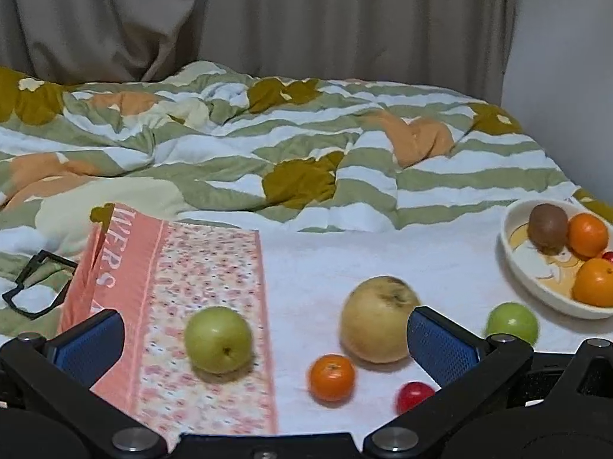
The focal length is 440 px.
1. In a copy of this image mirrored left-to-right, is the yellow pear to the left or right of the green apple?
(A) right
(B) left
(B) left
2. Which would be the incorrect pick if the instruction was 'take the one on the right in this view', the yellow pear or the green apple?
(A) the green apple
(B) the yellow pear
(A) the green apple
